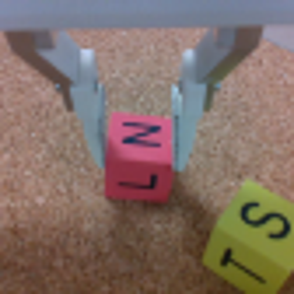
1. Is the pink block near <138, 152>'s pixel column index in the image lower than the yellow block near <250, 246>'s?
Options: yes | no
yes
2. Suppose a toss meant for the pink block near <138, 152> hit the yellow block near <250, 246> instead. Did it go wide to the right or left of the target, as seen by the camera?
Options: left | right
right
